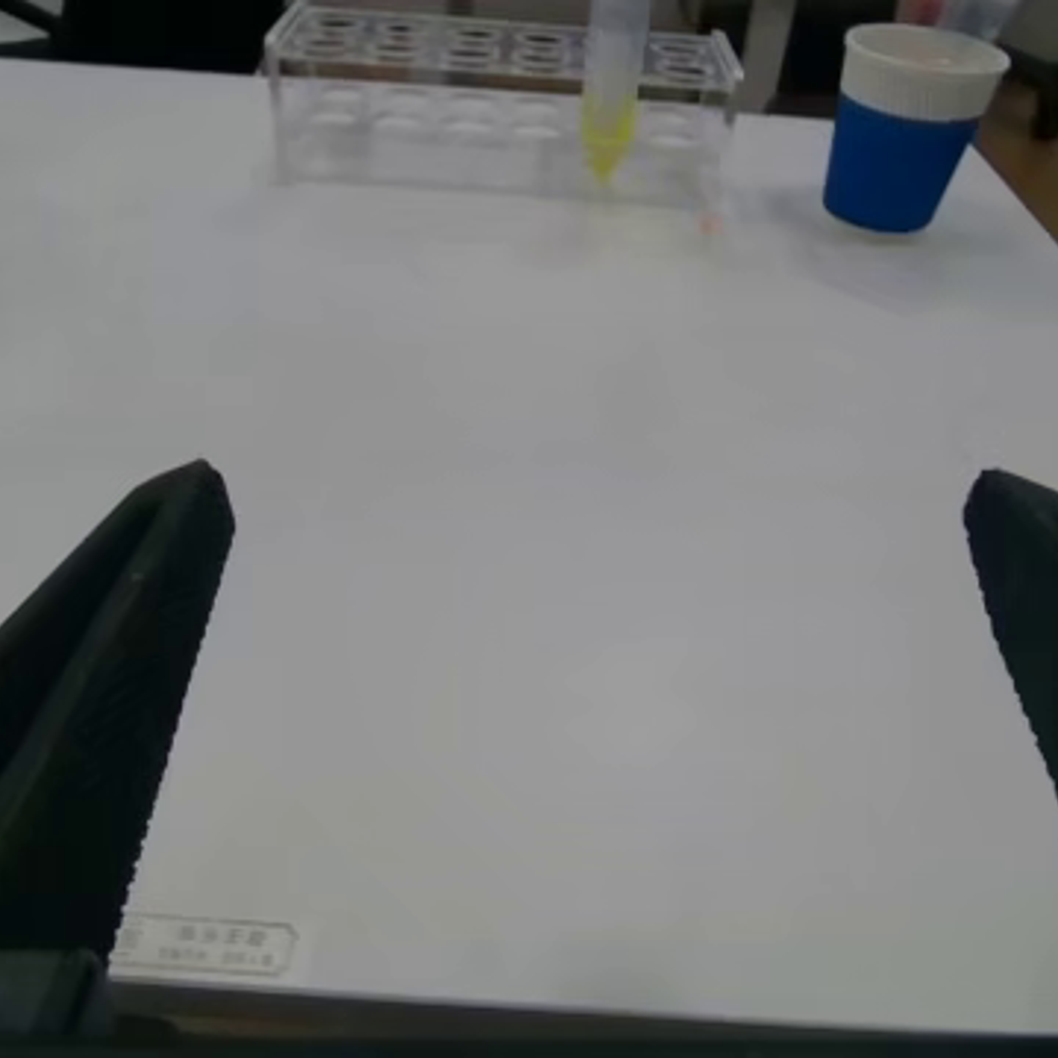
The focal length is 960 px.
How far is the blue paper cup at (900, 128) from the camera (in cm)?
46.2
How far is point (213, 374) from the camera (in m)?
0.381
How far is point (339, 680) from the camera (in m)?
0.275
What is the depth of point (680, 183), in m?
0.519
